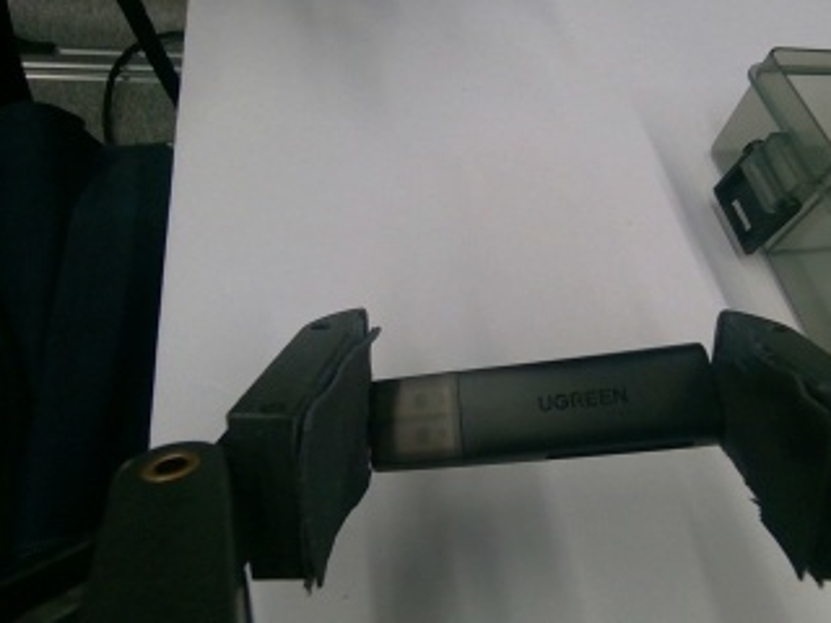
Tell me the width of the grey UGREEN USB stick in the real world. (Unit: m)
0.014

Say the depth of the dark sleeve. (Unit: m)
0.201

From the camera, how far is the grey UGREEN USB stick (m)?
0.085

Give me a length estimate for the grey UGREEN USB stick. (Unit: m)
0.052

